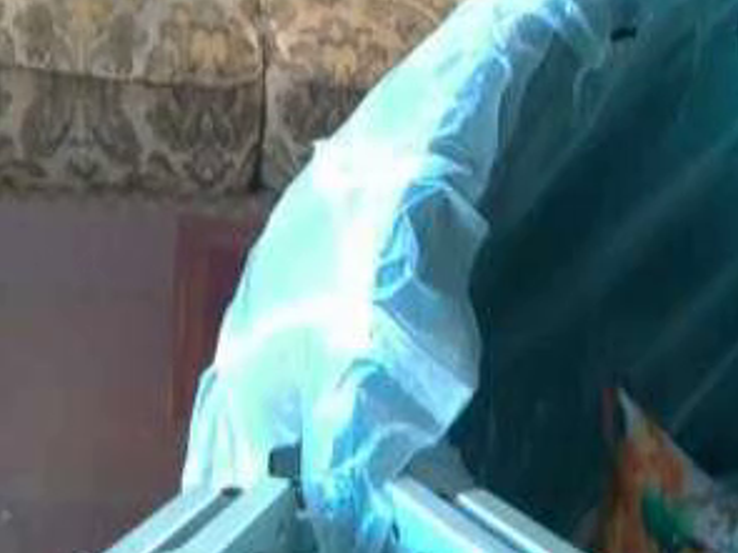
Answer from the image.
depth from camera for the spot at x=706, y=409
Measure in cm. 32.5 cm.
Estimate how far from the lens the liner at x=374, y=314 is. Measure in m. About 0.186 m.
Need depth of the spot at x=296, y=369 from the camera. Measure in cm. It's roughly 20.5 cm from the lens.
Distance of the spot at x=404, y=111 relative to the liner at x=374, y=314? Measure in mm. approx 44 mm
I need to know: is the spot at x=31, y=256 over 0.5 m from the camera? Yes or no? yes
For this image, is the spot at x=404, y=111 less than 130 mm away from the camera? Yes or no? no
